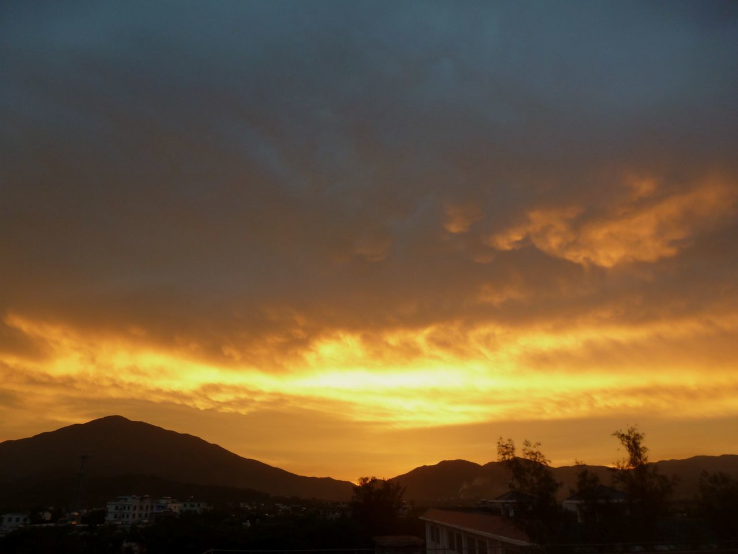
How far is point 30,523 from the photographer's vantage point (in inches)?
2395

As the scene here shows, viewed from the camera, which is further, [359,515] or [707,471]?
[359,515]

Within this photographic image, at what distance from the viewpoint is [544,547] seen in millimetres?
11484

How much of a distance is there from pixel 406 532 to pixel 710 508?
96.8ft

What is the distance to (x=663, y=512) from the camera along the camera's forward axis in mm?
13422

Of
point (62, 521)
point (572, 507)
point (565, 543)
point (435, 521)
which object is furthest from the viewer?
point (62, 521)

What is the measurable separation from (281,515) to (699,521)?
49.9 m

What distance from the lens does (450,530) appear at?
93.8ft

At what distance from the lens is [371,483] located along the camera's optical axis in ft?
141

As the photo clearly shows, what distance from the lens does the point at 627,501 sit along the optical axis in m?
13.4

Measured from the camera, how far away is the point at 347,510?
194 ft

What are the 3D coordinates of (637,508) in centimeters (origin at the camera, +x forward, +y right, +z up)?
(1319, 752, -647)

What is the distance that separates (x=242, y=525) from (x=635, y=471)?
132 feet

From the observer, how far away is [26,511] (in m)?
74.4

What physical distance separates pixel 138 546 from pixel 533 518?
30773 millimetres

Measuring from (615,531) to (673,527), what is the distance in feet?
7.29

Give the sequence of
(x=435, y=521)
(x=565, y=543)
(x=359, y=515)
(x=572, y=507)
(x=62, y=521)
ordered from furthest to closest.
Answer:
(x=62, y=521), (x=359, y=515), (x=435, y=521), (x=572, y=507), (x=565, y=543)

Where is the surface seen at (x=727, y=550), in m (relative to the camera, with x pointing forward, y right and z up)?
(10.95, 8.35, -6.37)

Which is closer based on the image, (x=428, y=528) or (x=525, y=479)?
(x=525, y=479)

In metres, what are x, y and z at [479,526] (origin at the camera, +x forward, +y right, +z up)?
(19.78, 4.67, -10.49)

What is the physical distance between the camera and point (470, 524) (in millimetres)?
21734

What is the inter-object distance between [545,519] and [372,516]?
3064cm

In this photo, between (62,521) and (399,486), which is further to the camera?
(62,521)
